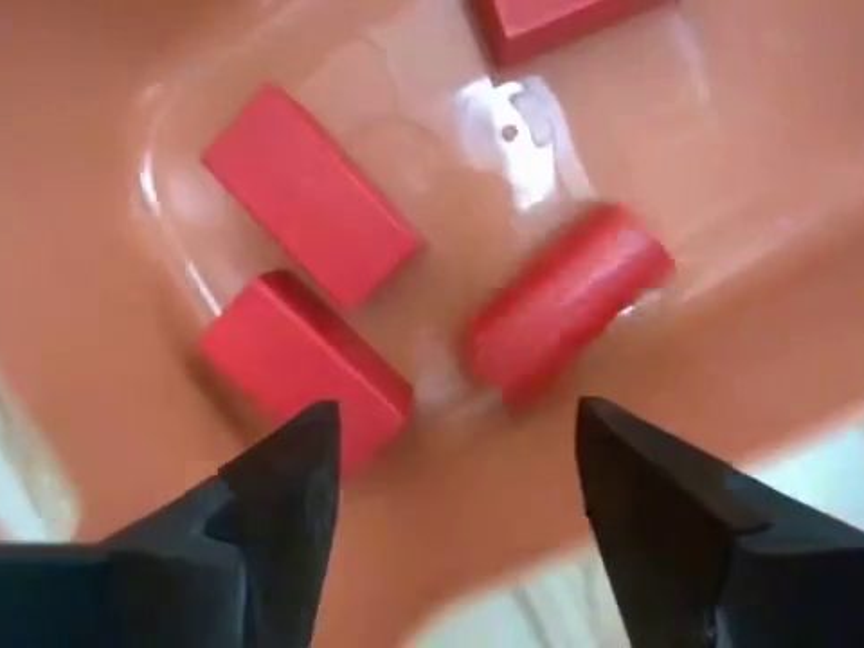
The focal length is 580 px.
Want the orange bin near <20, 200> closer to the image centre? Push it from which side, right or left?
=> left
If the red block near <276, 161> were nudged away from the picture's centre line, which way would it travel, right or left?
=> left
